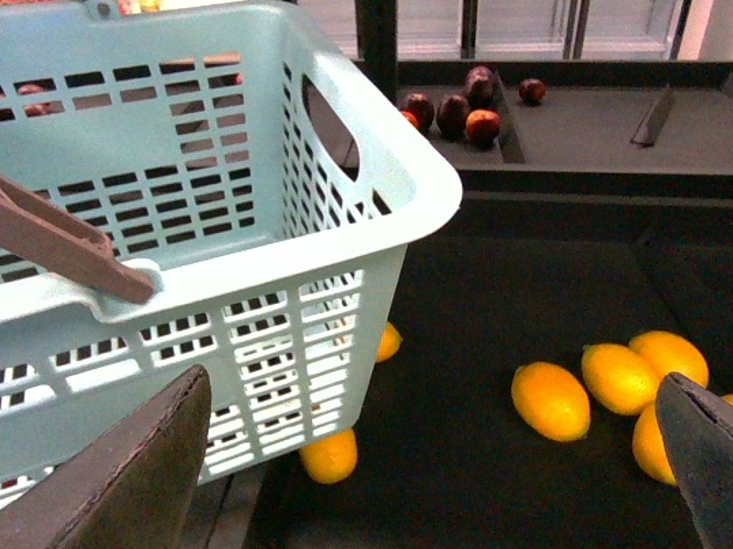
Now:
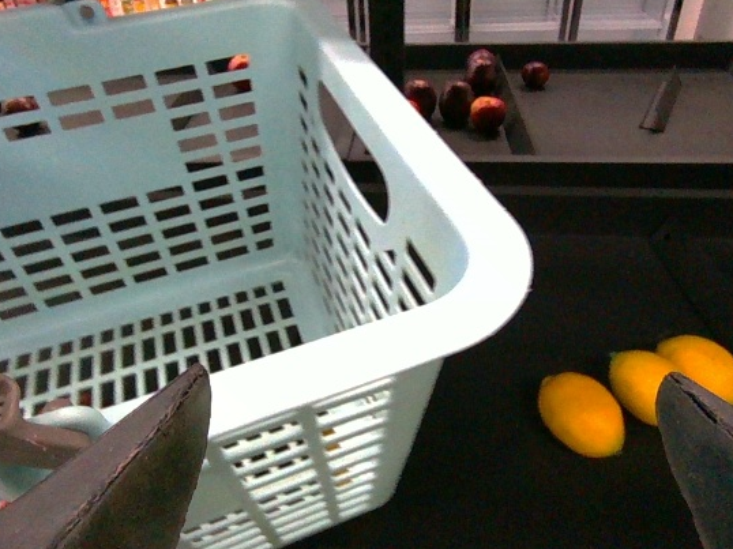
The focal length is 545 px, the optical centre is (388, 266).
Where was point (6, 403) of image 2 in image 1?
moved
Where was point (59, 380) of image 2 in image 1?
hidden
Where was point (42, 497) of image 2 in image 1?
on the gripper
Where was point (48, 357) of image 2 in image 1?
hidden
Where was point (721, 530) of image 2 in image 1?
on the gripper
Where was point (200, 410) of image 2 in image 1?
on the gripper
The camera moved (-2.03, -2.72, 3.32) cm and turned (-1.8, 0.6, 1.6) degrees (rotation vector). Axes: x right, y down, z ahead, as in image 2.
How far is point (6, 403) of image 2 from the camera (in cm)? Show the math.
Match in image 1: it moved, so can't triangulate
Depth ≈ 14.4 cm
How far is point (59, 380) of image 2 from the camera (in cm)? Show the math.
Match in image 1: hidden, so can't triangulate
Depth ≈ 37.4 cm
